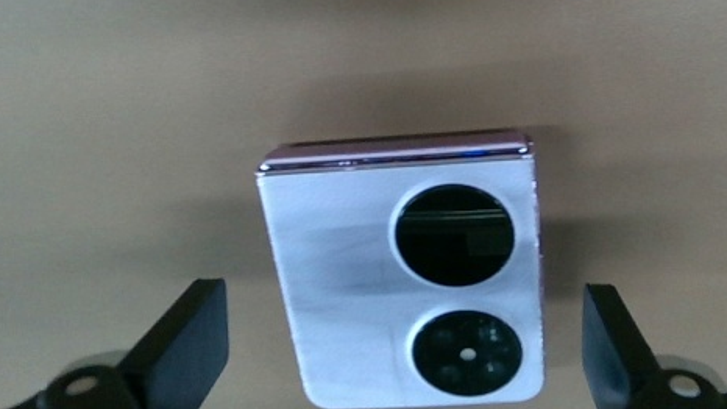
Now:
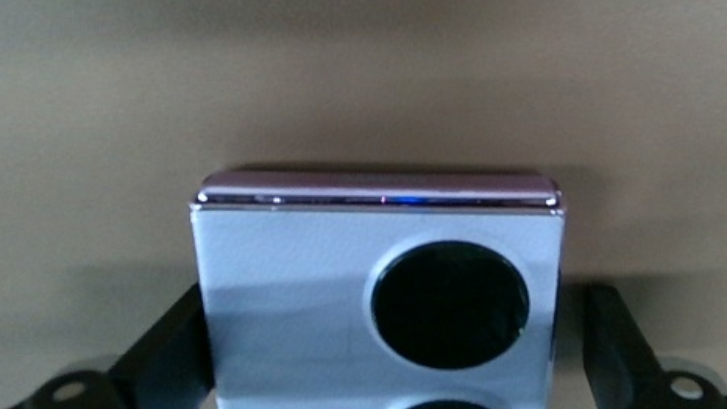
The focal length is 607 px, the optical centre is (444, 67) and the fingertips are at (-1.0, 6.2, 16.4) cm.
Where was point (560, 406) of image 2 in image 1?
[557, 330]
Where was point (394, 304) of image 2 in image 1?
[413, 236]
